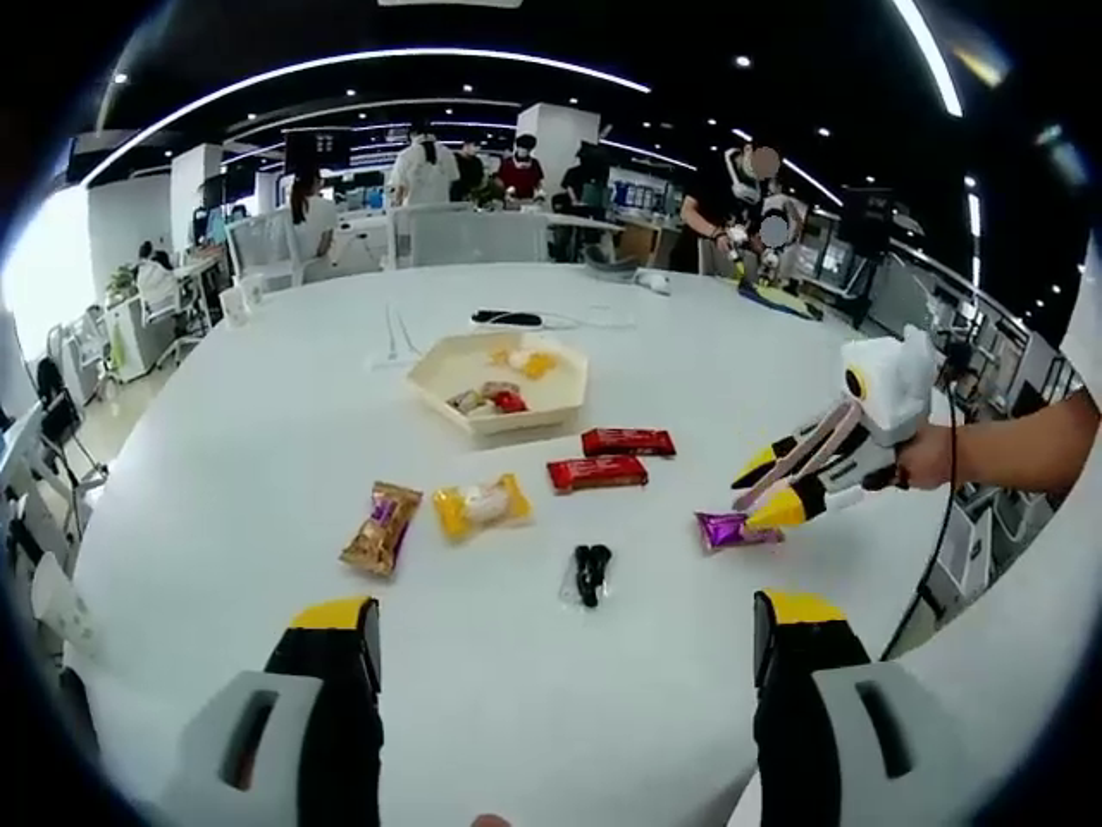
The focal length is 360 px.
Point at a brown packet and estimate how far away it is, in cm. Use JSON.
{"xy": [372, 550], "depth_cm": 21.9}
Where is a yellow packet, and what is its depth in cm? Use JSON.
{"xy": [469, 509], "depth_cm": 26.4}
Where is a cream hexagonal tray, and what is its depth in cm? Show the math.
Position in the image: (457, 366)
Edges: (420, 391), (586, 372)
Apparent size = sqrt((586 - 420)**2 + (391 - 372)**2) = 167 px
Real size ~ 19.9 cm
Distance = focal length * real size / apparent size = 360 * 19.9 / 167 = 42.9 cm
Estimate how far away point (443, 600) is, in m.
0.22
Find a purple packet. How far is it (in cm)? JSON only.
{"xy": [720, 529], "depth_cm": 27.3}
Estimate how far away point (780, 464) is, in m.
0.26
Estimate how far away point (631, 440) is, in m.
0.36
